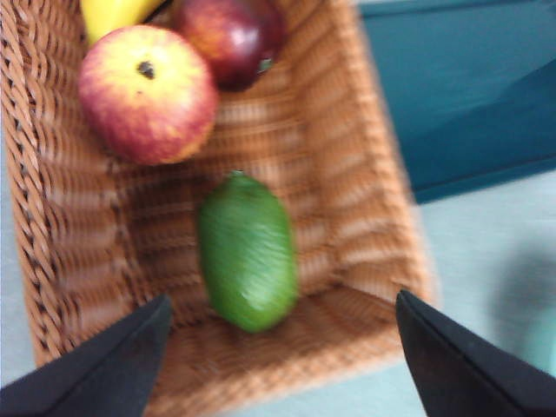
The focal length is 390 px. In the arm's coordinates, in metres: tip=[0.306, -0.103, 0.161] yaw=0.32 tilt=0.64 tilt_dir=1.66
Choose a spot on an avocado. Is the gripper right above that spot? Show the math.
Avocado: pixel (248, 252)
Where the gripper would land: (260, 307)
Error right in the image ≈ -0.007 m
Error up in the image ≈ 0.028 m
Image right, in the arm's axes = (cos(yaw), sin(yaw)) = (cos(0.32), sin(0.32)) = (0.949, 0.315)
Image up, in the arm's axes = (-sin(yaw), cos(yaw)) = (-0.315, 0.949)
Move = error right × image right + error up × image up = -0.007 × (0.949, 0.315) + 0.028 × (-0.315, 0.949) = (-0.015, 0.024) m
Goal = tip + move = (0.306, -0.103) + (-0.015, 0.024) = (0.291, -0.079) m
Length of the move = √((-0.015)² + 0.024²) = 0.028 m
Lined up (within 0.02 m)? 0.028 ≥ 0.02, so no
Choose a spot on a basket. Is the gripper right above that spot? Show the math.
Basket: pixel (347, 209)
Where the gripper would land: (260, 307)
Error right in the image ≈ 0.058 m
Error up in the image ≈ 0.061 m
Image right, in the arm's axes = (cos(yaw), sin(yaw)) = (cos(0.32), sin(0.32)) = (0.949, 0.315)
Image up, in the arm's axes = (-sin(yaw), cos(yaw)) = (-0.315, 0.949)
Move = error right × image right + error up × image up = 0.058 × (0.949, 0.315) + 0.061 × (-0.315, 0.949) = (0.036, 0.076) m
Goal = tip + move = (0.306, -0.103) + (0.036, 0.076) = (0.342, -0.027) m
Length of the move = √(0.036² + 0.076²) = 0.084 m
Lined up (within 0.02 m)? 0.084 ≥ 0.02, so no
